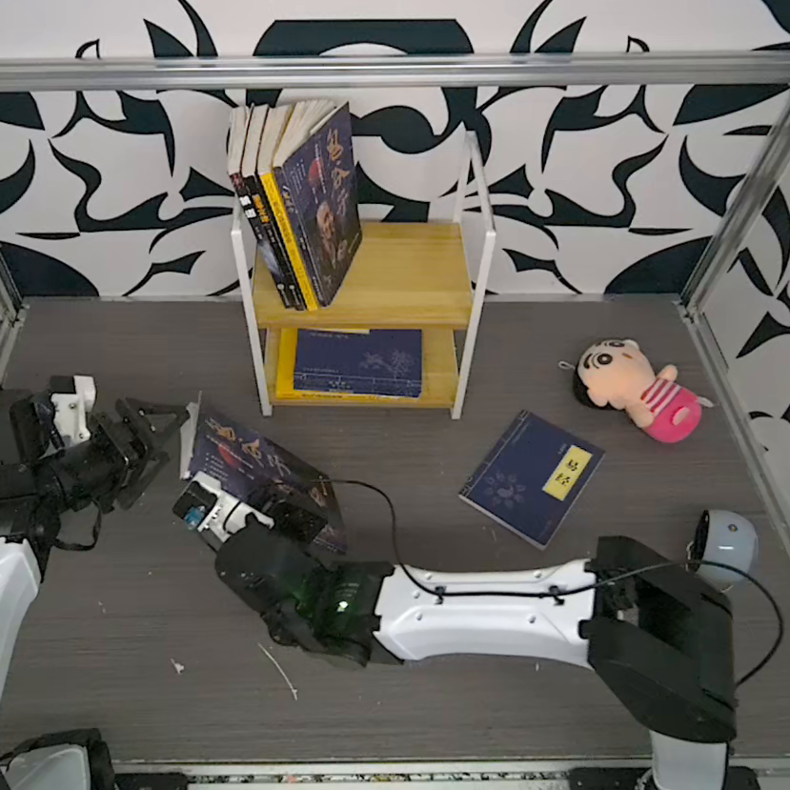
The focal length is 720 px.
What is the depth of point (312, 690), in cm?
83.4
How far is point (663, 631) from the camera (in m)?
0.503
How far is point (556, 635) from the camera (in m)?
0.486
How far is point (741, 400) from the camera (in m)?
1.177
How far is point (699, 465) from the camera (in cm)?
102.8
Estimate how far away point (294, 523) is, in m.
0.728
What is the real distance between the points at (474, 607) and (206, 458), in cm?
33.8
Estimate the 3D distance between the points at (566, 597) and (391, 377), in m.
0.570
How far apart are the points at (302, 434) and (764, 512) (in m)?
0.655
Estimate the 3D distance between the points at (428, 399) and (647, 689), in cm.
62.0
